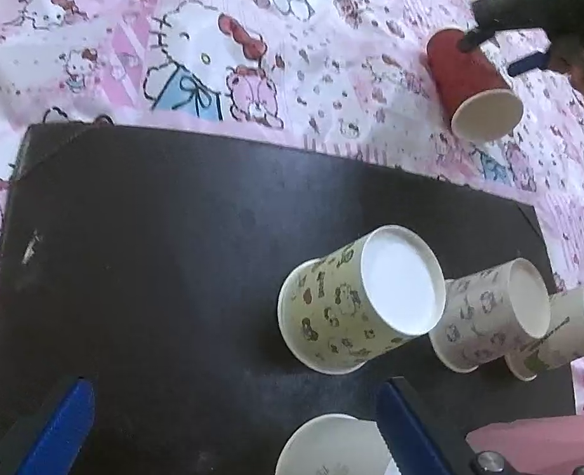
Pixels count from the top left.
> How far off is point 535,249 from whoever took this picture in centimetres?
Estimated at 36.8 centimetres.
> Give the depth of point 431,434 relative to the camera. Answer in centimetres.
The camera is 8.2 centimetres from point 431,434.
> Camera distance of point 400,181 in centimetres?
Approximately 31.3 centimetres.
> Could you check which is nearer to the camera, point 287,96 or point 89,151?
Point 89,151 is in front.
> Estimate depth: point 11,146. Answer in centimetres.
Somewhere near 19.4 centimetres.
> what depth is point 192,420 at
Answer in centimetres.
I'd estimate 17.7 centimetres.
> Report the point-to-point distance between point 89,151 and point 431,434. Answer in centimetres.
approx 22.9 centimetres
